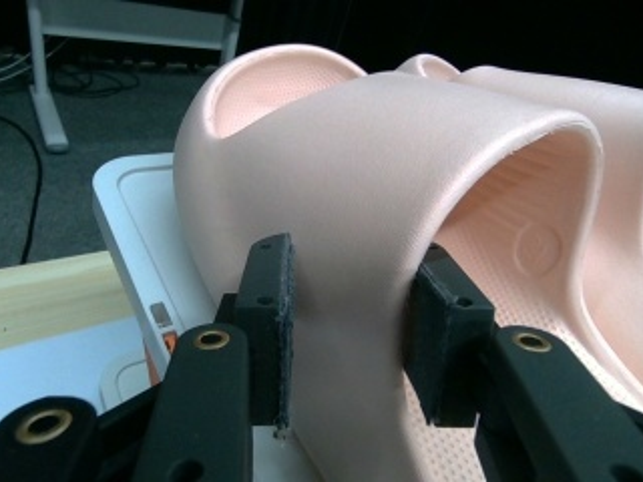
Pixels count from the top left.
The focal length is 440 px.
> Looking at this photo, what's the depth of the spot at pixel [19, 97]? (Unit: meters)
~1.579 m
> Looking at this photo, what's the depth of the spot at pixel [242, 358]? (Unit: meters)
~0.065 m
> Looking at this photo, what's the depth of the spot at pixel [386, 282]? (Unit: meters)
~0.087 m
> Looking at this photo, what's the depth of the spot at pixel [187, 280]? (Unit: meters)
~0.152 m
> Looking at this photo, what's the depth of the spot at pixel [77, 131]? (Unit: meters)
~1.540 m
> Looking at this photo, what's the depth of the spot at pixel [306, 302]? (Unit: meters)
~0.100 m
